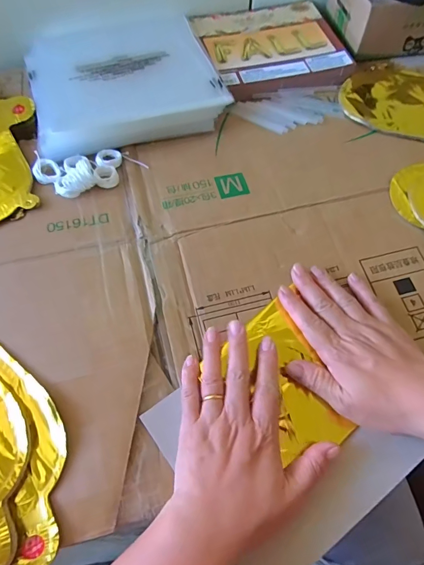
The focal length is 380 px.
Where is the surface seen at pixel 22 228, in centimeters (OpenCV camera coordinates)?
(-20.1, -5.7, 40.1)

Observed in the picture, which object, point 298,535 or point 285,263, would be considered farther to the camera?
point 285,263

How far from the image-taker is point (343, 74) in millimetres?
511

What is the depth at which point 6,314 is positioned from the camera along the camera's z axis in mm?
355

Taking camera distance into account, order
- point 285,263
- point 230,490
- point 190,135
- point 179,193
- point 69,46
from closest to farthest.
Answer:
1. point 230,490
2. point 285,263
3. point 179,193
4. point 190,135
5. point 69,46

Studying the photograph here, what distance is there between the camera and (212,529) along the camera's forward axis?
0.803 feet

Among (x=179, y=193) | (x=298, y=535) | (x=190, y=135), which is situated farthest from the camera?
(x=190, y=135)

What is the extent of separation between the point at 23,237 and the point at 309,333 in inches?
11.95

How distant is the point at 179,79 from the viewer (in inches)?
18.64

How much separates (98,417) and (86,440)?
1.9 cm

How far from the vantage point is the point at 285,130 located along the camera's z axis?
467 millimetres

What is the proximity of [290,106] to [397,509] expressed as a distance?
48.4 centimetres

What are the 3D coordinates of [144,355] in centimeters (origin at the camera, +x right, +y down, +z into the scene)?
(-6.1, 6.5, 34.0)

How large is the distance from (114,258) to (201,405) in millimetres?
171

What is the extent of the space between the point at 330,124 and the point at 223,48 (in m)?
0.189

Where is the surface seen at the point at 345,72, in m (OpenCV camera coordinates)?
(0.180, -0.283, 0.510)

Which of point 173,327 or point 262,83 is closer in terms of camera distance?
point 173,327

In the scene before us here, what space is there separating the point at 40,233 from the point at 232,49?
364 millimetres

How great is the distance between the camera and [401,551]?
0.373m

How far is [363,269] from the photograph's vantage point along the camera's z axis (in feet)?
1.255

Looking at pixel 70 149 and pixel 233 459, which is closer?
pixel 233 459

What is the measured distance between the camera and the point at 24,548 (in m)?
0.277

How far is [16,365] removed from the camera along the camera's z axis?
33.2cm
